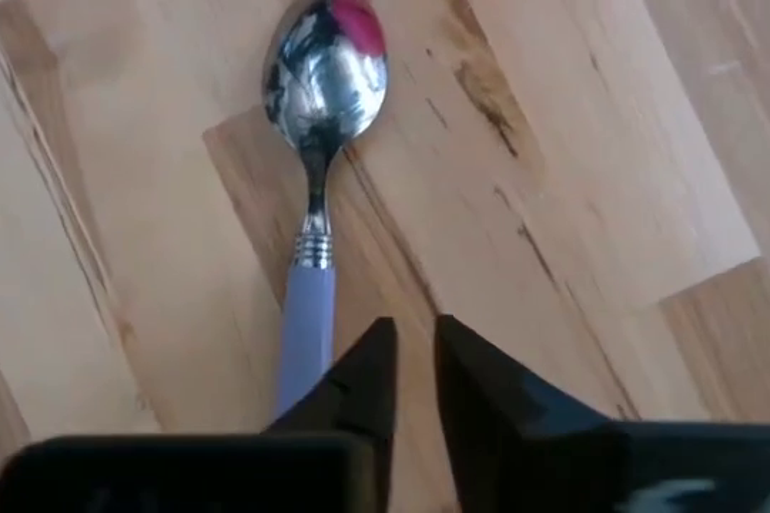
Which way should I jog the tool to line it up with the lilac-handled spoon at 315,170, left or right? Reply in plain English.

Relative to the end effector, the lilac-handled spoon at 315,170 falls on the left.

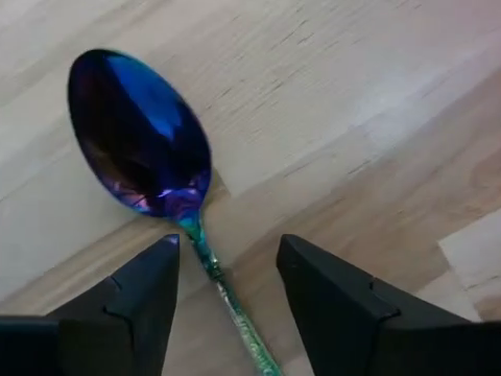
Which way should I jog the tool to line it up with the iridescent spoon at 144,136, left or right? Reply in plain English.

Relative to the end effector, the iridescent spoon at 144,136 falls on the left.

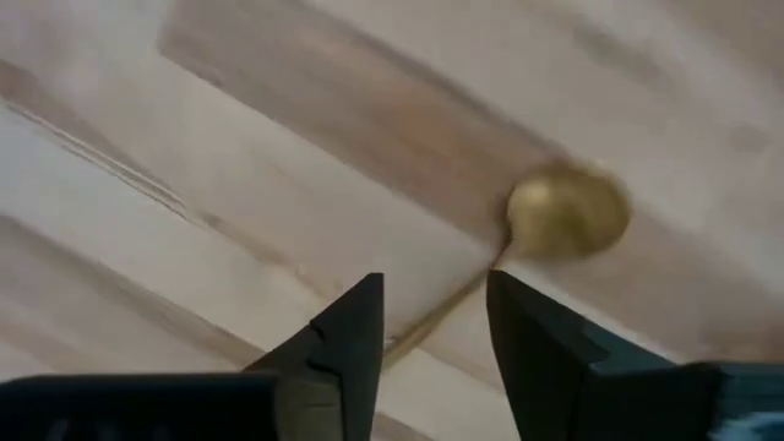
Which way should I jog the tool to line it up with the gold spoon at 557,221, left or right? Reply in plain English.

Relative to the end effector, the gold spoon at 557,221 falls on the right.

